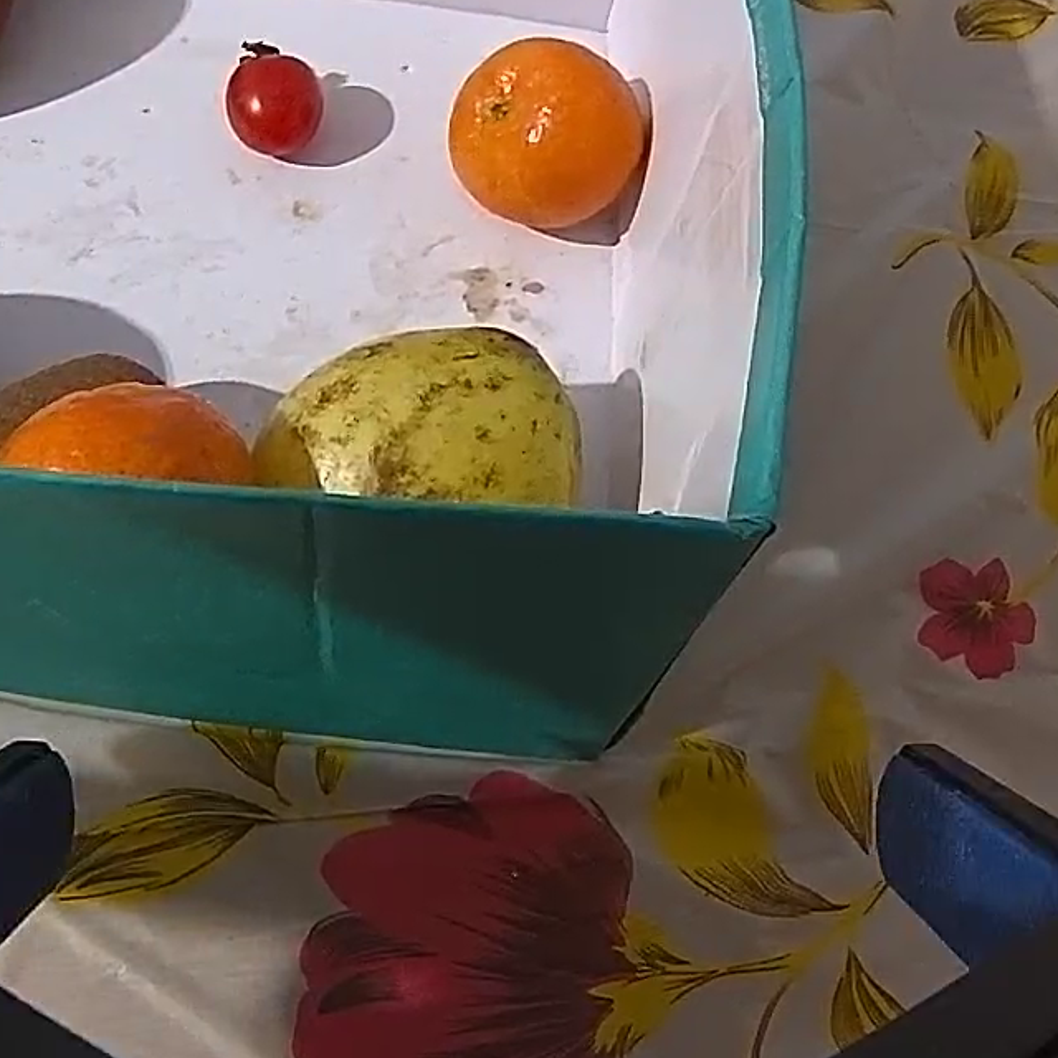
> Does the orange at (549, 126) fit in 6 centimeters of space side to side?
Yep
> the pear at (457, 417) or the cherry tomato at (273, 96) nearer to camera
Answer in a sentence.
The pear is nearer.
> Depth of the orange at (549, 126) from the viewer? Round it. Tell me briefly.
Close to 26 centimeters.
